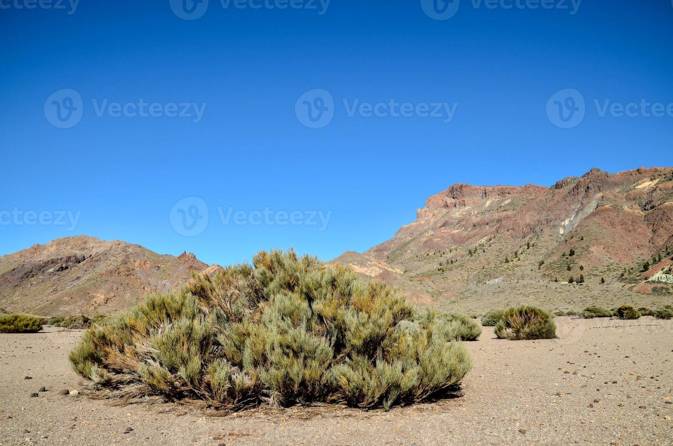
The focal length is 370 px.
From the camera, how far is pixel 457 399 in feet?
21.5

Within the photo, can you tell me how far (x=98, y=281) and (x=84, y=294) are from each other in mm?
3867

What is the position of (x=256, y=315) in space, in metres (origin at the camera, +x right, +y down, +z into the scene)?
(-1.52, 1.76, 7.07)

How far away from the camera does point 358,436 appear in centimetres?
484

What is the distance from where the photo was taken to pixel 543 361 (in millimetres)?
10109

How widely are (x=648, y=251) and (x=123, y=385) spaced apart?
7773cm

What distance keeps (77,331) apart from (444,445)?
1081 inches

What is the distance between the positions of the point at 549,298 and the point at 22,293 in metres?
78.5

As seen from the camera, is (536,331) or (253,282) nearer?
(253,282)

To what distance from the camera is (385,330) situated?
6.34 m

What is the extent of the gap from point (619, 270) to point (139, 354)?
64924 millimetres

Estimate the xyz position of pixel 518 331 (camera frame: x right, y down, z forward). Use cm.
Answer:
(771, 463, 1576)

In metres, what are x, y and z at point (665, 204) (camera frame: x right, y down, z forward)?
(60.85, -3.41, 68.75)

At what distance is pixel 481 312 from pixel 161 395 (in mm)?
40944

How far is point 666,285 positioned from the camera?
3928 cm

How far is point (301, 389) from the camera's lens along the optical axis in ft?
19.6

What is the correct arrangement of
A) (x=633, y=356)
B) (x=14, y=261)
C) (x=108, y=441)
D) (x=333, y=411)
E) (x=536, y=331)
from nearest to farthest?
(x=108, y=441) → (x=333, y=411) → (x=633, y=356) → (x=536, y=331) → (x=14, y=261)

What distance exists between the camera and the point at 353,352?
6.12m

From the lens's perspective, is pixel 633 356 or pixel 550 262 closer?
pixel 633 356

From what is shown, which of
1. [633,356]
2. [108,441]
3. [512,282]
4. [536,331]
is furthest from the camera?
[512,282]

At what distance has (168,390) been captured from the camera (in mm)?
6129

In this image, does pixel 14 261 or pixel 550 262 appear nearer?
pixel 550 262

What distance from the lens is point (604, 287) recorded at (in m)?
44.9
